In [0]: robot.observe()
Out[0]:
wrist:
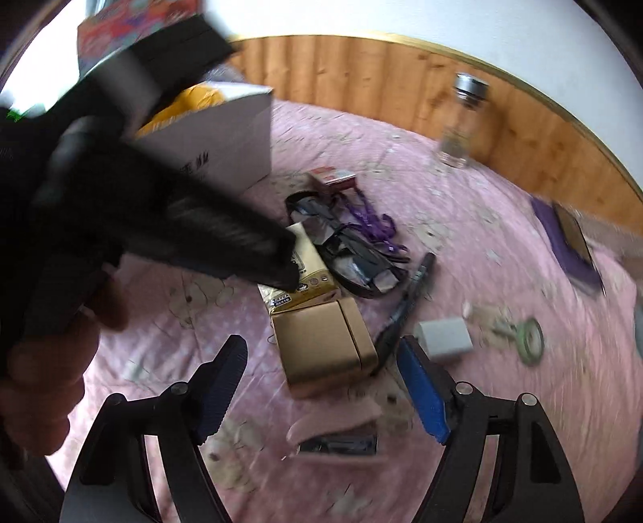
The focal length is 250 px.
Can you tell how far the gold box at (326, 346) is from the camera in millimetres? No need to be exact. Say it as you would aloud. One hundred twenty-nine millimetres.
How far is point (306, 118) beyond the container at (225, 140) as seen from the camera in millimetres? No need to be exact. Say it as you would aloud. Two hundred sixty-five millimetres.
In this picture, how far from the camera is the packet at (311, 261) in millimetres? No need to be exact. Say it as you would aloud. One hundred eighty-five millimetres.
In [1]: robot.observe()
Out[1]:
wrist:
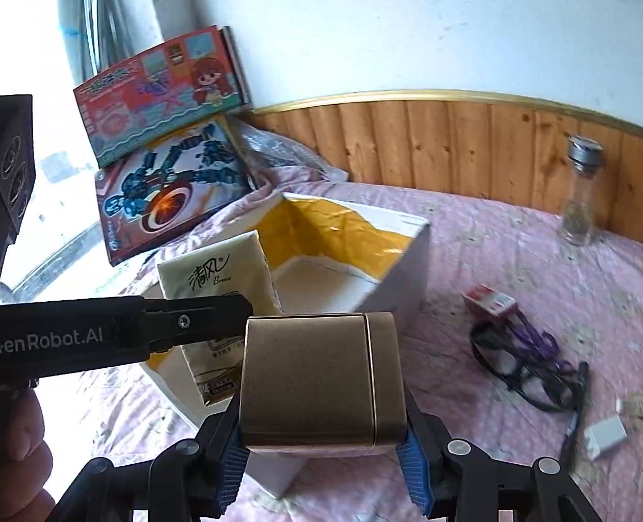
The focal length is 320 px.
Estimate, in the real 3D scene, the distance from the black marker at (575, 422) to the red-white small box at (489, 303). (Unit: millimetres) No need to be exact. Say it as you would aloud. One hundred seventy-four millimetres.
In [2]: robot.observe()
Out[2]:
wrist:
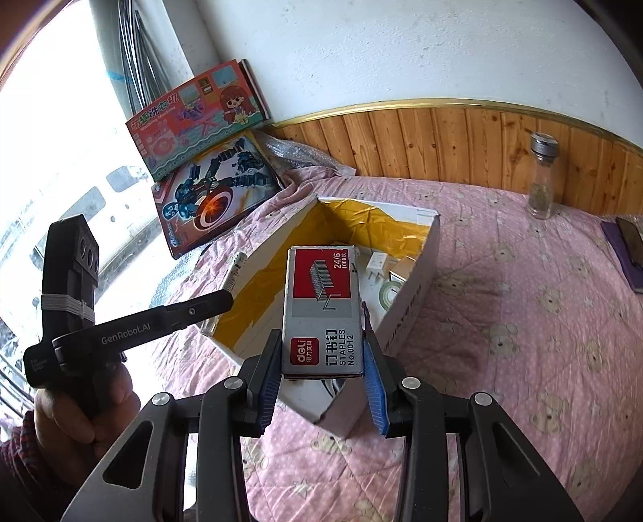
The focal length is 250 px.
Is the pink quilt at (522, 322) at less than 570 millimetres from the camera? Yes.
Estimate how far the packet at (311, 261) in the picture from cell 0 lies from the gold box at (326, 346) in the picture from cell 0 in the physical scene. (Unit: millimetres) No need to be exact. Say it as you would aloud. Seventy-five millimetres.
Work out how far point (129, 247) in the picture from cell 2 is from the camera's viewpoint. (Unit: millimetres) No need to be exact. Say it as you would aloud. Nine hundred forty-four millimetres.
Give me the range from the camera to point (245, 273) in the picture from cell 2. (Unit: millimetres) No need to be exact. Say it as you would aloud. Three hundred fifty-five millimetres.
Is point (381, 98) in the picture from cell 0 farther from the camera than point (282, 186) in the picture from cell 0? Yes.
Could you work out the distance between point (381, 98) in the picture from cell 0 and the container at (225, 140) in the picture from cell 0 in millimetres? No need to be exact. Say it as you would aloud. Four hundred thirty-five millimetres.
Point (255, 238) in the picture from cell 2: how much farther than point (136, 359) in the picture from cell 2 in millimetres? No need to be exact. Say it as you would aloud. One hundred ninety-nine millimetres.
